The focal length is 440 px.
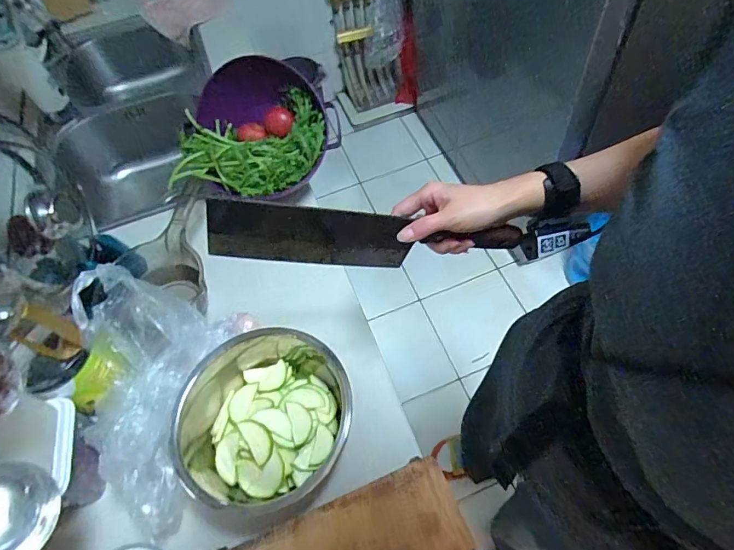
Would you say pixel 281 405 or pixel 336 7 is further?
pixel 336 7

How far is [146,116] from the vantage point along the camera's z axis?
43.60 inches

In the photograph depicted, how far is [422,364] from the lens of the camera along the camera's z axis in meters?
1.455

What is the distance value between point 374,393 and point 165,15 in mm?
1211

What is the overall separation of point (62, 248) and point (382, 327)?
0.978m

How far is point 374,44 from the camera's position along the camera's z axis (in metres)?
1.746

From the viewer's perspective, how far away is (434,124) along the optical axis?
2002 mm

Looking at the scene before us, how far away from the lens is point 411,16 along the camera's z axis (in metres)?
1.656

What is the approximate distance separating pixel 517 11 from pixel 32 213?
175.2cm

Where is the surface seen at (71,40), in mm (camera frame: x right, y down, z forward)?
(-784, -627, 1197)

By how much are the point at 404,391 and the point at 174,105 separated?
1.048 metres

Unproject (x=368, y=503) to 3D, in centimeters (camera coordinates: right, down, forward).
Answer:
(0.3, 27.5, 52.5)

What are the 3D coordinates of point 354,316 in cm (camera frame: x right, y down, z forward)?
(-1.8, 6.7, 70.3)

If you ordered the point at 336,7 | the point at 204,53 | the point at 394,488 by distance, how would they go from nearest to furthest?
the point at 394,488, the point at 204,53, the point at 336,7

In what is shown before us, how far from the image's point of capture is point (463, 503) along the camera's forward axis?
123.7cm

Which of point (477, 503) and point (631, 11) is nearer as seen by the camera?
point (631, 11)

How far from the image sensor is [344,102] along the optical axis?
6.636 ft

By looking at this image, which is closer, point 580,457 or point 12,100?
point 580,457

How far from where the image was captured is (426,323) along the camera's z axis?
1.515 m

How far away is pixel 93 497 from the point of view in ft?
1.958

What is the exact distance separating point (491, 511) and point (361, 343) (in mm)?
845

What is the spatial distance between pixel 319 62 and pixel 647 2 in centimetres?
125.0

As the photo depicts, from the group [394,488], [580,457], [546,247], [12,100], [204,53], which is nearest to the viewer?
[580,457]
